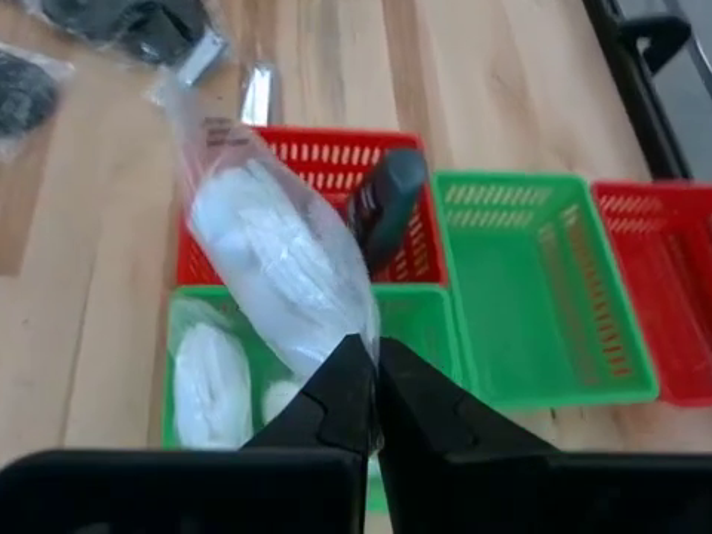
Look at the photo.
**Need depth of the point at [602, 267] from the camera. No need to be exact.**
32 centimeters.

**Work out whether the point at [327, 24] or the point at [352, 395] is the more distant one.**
The point at [327, 24].

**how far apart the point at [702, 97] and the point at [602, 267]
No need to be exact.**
202 centimeters.

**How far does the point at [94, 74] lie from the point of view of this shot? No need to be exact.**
36 centimeters.

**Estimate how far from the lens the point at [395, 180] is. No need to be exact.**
24 centimeters.

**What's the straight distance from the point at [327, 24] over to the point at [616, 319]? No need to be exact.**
34 centimeters.

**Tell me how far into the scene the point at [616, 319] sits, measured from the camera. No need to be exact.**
31 centimeters.

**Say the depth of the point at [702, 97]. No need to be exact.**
187 centimeters.

